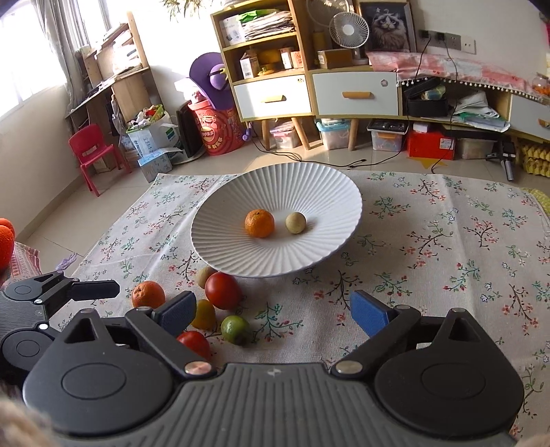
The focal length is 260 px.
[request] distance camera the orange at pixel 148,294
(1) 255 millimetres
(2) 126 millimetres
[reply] 1
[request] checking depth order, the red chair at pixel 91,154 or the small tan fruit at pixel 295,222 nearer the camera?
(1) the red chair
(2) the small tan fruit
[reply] 2
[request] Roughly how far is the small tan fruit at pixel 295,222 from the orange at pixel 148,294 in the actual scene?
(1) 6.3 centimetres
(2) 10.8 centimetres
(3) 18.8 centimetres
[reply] 3
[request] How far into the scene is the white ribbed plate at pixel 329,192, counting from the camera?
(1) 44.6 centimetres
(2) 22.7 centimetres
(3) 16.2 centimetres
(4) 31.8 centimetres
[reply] 4
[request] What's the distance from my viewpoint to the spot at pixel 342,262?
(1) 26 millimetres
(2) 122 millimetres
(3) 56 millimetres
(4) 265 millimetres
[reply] 4
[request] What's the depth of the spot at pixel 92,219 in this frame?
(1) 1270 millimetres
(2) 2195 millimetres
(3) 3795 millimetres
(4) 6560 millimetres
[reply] 1
